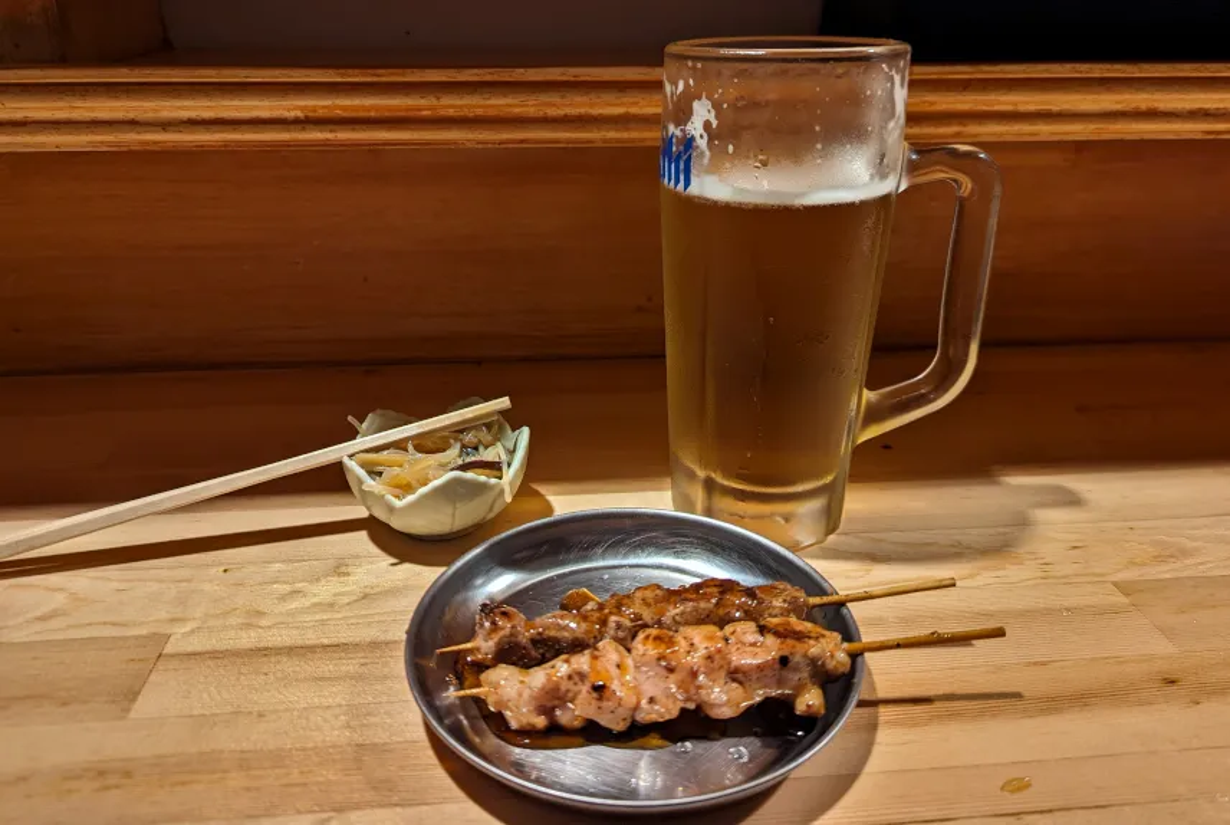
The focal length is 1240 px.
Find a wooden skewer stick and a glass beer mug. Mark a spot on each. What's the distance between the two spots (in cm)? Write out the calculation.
Wooden skewer stick: at (854, 648), depth ≈ 35.5 cm
Glass beer mug: at (796, 270), depth ≈ 38.3 cm
Offset across the image ≈ 11.2 cm
Depth offset = 38.3 - 35.5 = 2.8 cm
Straight-line distance = √(offset across the image² + depth offset²) = √(11.2² + 2.8²) = 11.5 cm
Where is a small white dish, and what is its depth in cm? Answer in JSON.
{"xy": [444, 492], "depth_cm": 41.0}
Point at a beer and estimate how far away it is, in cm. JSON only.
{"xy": [770, 347], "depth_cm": 39.6}
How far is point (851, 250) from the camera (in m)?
0.383
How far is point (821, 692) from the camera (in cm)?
35.1
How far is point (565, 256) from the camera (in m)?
0.566
